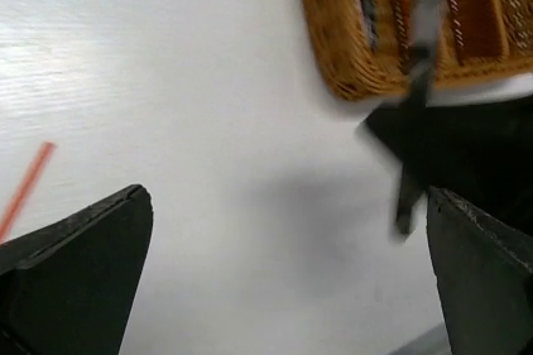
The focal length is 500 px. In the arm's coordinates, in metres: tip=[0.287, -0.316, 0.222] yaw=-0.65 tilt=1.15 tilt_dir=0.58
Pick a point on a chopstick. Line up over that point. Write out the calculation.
Chopstick: at (34, 169)
Where the gripper would land: (103, 205)
Gap right in the picture ≈ -0.041 m
Gap up in the picture ≈ 0.021 m
Picture right, in the arm's axes = (cos(yaw), sin(yaw)) = (cos(-0.65), sin(-0.65)) = (0.796, -0.605)
Picture up, in the arm's axes = (-sin(yaw), cos(yaw)) = (0.605, 0.796)
Move = gap right · picture right + gap up · picture up = -0.041 · (0.796, -0.605) + 0.021 · (0.605, 0.796) = (-0.020, 0.042) m
New position = tip + move = (0.287, -0.316) + (-0.020, 0.042) = (0.267, -0.274) m
Length of the move = √((-0.020)² + 0.042²) = 0.047 m
Lined up before moving (within 0.02 m)? 0.047 ≥ 0.02, so no
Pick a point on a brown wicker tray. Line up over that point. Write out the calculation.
Brown wicker tray: at (498, 36)
Where the gripper would land: (103, 205)
Gap right in the picture ≈ 0.342 m
Gap up in the picture ≈ 0.170 m
Picture right, in the arm's axes = (cos(yaw), sin(yaw)) = (cos(-0.65), sin(-0.65)) = (0.796, -0.605)
Picture up, in the arm's axes = (-sin(yaw), cos(yaw)) = (0.605, 0.796)
Move = gap right · picture right + gap up · picture up = 0.342 · (0.796, -0.605) + 0.170 · (0.605, 0.796) = (0.375, -0.072) m
New position = tip + move = (0.287, -0.316) + (0.375, -0.072) = (0.662, -0.388) m
Length of the move = √(0.375² + (-0.072)²) = 0.382 m
Lined up before moving (within 0.02 m)? 0.382 ≥ 0.02, so no
